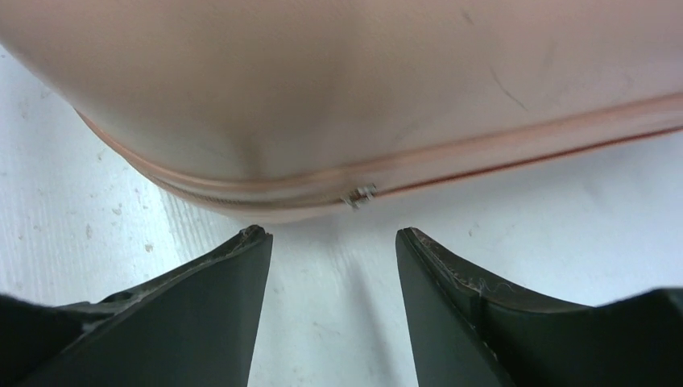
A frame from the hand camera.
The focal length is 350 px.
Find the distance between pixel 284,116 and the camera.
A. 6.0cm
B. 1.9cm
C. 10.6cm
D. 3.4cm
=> C.
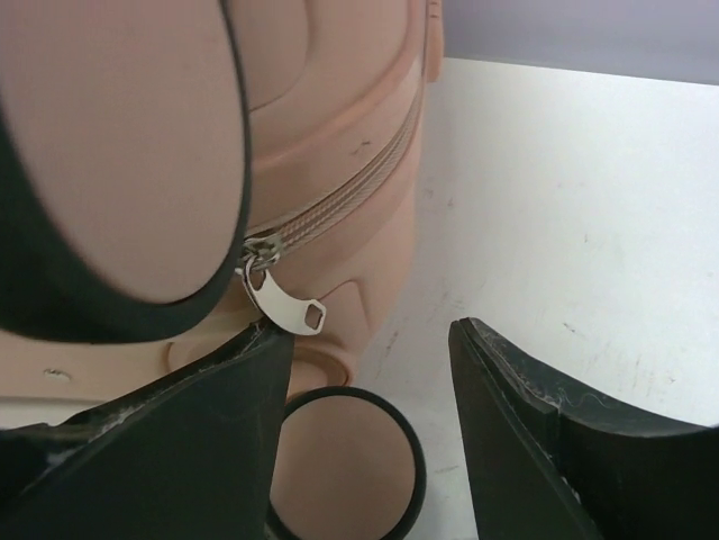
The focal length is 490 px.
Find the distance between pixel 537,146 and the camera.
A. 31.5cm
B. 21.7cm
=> A.
